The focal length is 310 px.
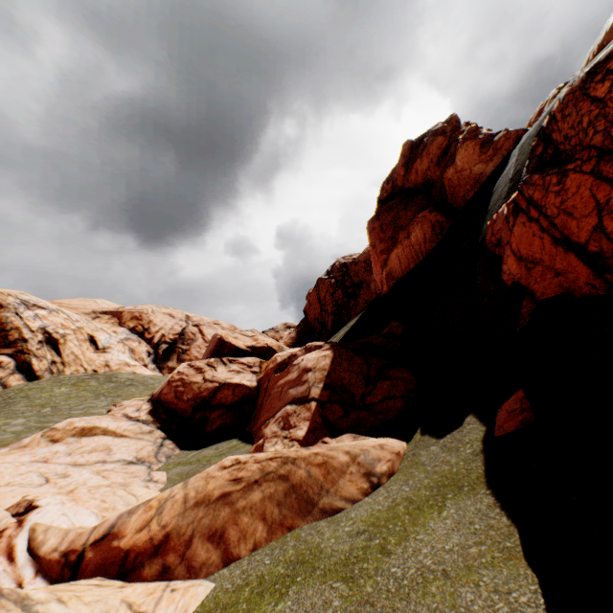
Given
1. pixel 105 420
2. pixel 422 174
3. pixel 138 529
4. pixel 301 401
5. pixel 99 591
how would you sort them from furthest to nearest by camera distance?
pixel 422 174 > pixel 105 420 > pixel 301 401 > pixel 138 529 > pixel 99 591

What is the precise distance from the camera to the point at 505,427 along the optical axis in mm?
6492

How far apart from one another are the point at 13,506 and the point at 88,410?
17068 mm

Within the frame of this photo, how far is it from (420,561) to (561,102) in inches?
360

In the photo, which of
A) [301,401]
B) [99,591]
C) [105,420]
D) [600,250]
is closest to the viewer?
[99,591]

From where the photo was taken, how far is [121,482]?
11.1 m

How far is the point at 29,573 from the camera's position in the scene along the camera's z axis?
587 centimetres

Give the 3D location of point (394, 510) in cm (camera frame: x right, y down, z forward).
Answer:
(166, 386, 582)

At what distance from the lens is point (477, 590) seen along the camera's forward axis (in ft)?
12.6

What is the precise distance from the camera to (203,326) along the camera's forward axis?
68.4 m

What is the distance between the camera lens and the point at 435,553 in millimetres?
4566

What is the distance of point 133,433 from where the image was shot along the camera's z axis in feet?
48.6

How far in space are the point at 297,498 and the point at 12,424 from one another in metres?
21.8

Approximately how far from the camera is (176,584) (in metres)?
5.48

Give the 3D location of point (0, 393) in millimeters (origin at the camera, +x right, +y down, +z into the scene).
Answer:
(-27551, 7804, 27594)

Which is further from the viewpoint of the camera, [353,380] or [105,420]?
[105,420]

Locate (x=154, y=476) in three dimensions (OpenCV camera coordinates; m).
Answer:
(-5.88, 6.58, 11.87)

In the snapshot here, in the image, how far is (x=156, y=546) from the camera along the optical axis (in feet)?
19.7

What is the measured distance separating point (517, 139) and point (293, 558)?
1890 centimetres

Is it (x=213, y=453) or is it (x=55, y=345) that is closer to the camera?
(x=213, y=453)

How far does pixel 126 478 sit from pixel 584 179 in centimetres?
1600

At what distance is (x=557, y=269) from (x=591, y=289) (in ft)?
2.74

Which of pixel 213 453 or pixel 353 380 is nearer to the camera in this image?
pixel 353 380
